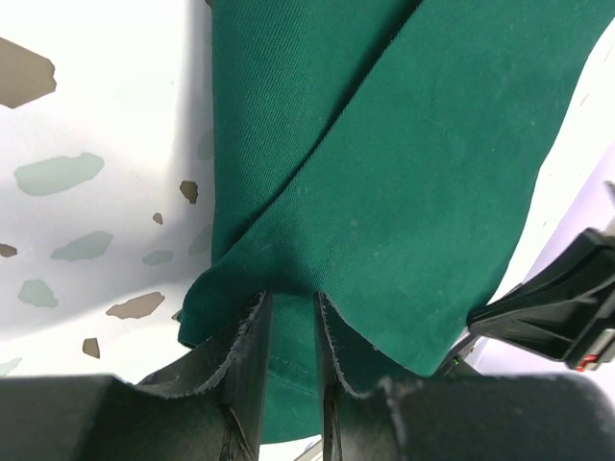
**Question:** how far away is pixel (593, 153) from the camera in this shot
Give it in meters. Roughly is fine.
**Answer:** around 0.55 meters

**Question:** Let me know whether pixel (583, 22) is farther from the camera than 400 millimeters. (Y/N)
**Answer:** N

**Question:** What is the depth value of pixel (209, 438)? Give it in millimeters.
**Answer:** around 61 millimeters

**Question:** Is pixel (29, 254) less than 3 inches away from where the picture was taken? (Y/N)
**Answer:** N

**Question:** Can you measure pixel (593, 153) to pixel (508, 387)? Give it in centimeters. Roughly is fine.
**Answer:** around 66 centimeters

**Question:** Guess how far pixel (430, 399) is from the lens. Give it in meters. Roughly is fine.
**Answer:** around 0.03 meters

